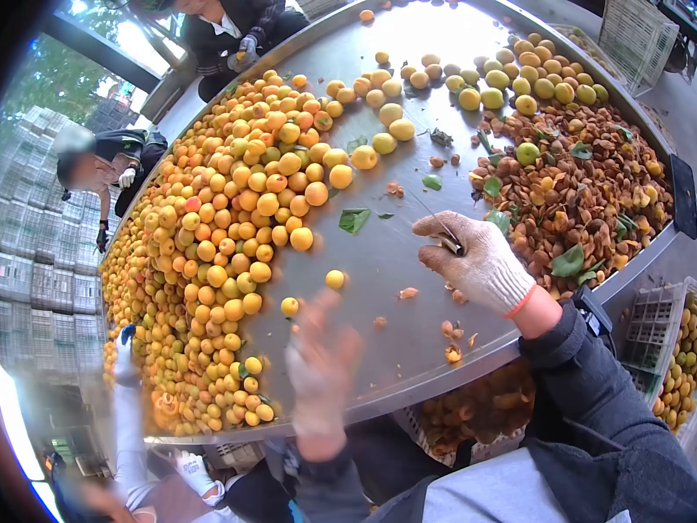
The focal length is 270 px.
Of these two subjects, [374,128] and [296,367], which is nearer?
[296,367]

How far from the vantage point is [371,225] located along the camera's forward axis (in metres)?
0.469

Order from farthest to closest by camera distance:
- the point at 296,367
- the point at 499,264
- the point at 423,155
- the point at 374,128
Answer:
1. the point at 374,128
2. the point at 423,155
3. the point at 296,367
4. the point at 499,264

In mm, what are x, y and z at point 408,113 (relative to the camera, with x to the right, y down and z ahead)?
(117, -307, 485)

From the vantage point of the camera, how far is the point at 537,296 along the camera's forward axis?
0.209m

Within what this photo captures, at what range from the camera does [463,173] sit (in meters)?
0.420

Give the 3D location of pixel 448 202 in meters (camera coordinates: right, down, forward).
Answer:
(0.168, -0.101, 0.422)

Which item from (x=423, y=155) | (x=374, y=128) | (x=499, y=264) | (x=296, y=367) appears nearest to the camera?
(x=499, y=264)

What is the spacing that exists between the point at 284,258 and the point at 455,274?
1.240 feet

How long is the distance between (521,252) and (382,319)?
0.813 feet

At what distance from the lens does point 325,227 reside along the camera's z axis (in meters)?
0.509

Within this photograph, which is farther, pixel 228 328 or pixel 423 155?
pixel 228 328

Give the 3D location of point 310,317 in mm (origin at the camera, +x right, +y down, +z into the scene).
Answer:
(-41, 60, 284)

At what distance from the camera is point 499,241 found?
23.5cm

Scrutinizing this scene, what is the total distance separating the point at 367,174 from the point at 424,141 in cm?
12.7

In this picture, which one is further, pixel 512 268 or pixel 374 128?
pixel 374 128

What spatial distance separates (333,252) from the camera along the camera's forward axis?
1.615 ft

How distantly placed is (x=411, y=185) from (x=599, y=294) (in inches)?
13.97

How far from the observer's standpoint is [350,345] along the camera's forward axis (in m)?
0.259

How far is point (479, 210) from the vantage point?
15.69 inches

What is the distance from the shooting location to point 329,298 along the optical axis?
0.972ft

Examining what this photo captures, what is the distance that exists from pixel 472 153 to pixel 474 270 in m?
0.298

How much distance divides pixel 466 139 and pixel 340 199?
0.268m
